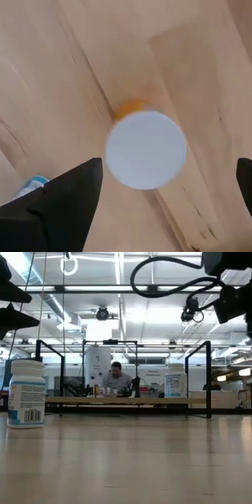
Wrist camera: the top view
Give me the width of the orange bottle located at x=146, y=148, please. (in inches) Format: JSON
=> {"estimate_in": 1.8}
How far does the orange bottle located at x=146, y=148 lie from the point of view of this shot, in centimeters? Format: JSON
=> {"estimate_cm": 12.8}
